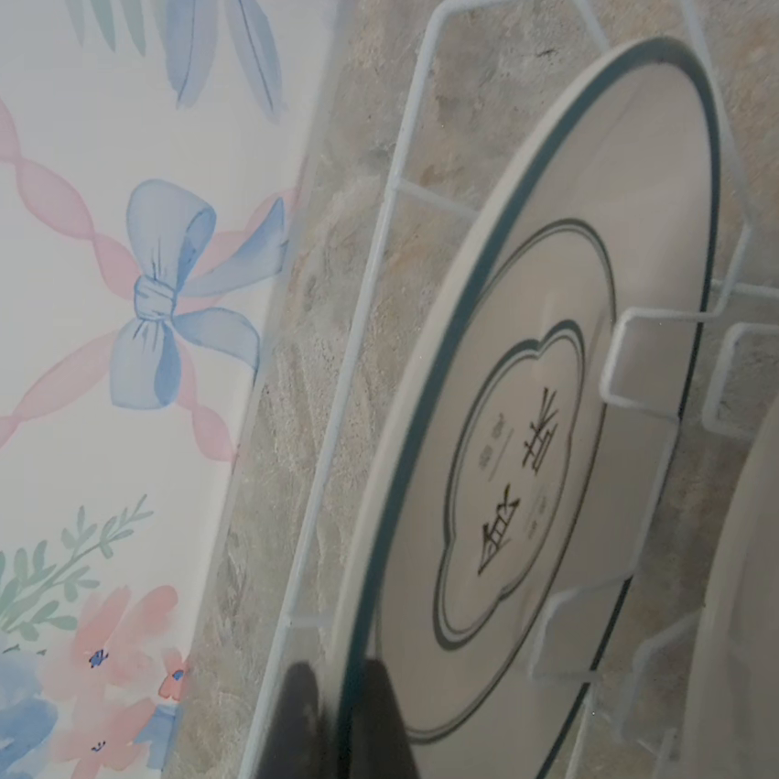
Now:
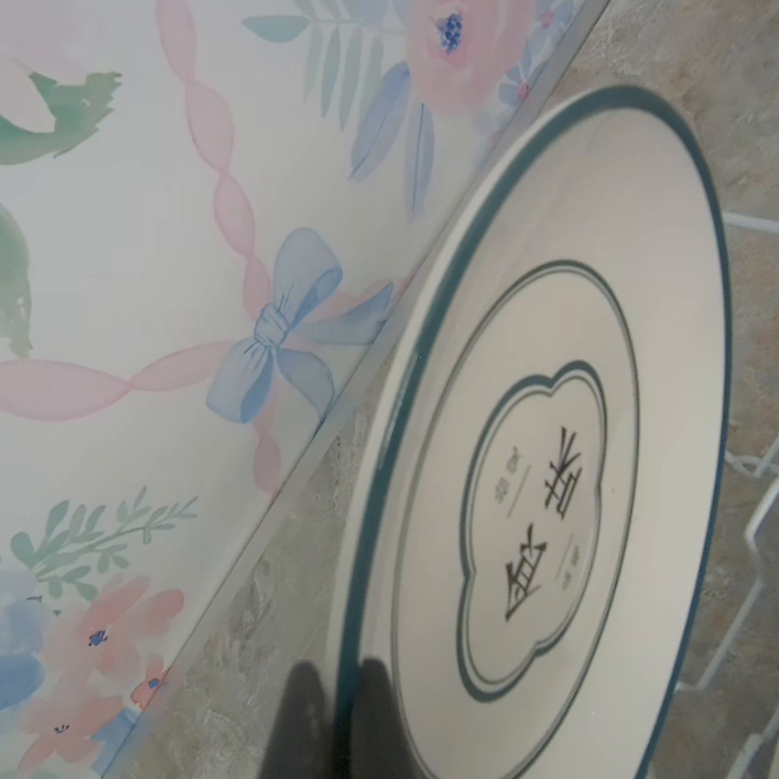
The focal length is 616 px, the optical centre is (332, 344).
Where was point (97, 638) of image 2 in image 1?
[97, 658]
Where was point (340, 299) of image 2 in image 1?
[224, 240]
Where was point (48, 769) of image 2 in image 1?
out of view
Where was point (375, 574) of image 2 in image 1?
moved
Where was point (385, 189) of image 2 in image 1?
[228, 100]
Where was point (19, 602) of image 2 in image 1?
out of view
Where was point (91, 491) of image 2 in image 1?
[23, 532]
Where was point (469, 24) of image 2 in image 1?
out of view
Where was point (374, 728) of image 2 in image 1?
on the gripper
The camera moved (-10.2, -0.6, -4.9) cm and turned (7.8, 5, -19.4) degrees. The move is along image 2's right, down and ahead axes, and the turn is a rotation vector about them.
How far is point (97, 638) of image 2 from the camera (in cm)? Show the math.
Match in image 1: (97, 658)
Lens distortion: small, but non-square pixels can throw off triangulation
Depth by eye ~ 43.5 cm
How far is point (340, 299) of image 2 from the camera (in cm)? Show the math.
Match in image 1: (224, 240)
Lens distortion: small
Corrected for the turn = (224, 240) rotated by (-7.8, -5, 19.4) degrees = (198, 283)
Shift in x = 198 - 340 = -142 px
Pixels from centre = 198 - 332 = -134 px
Depth = (focal length * move right - pixels from centre * move ahead) / shift = (616 * (-10.2) - (-134) * (-4.9)) / (-142) = (-6283.2 - 656.6) / (-142) = -6939.8 / (-142) = 48.9 cm
